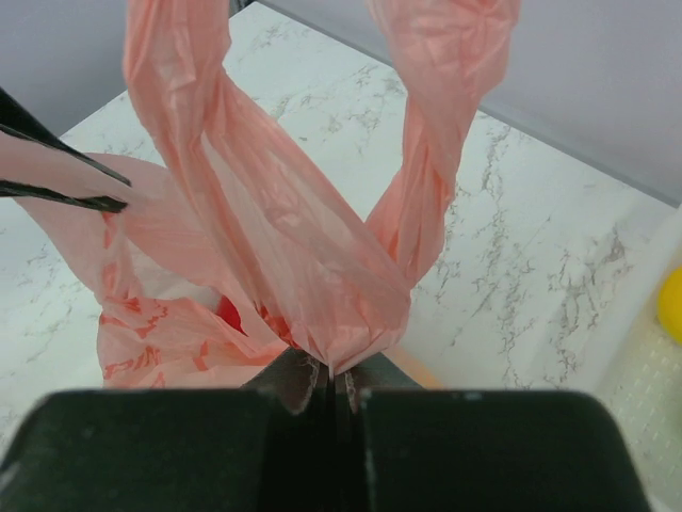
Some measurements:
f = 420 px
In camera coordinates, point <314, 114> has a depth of 22in.
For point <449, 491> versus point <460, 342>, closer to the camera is point <449, 491>.
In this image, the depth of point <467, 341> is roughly 15in.
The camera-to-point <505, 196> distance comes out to 18in.
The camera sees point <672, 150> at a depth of 16in.
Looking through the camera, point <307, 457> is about 2in away.
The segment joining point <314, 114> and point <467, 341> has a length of 14in.
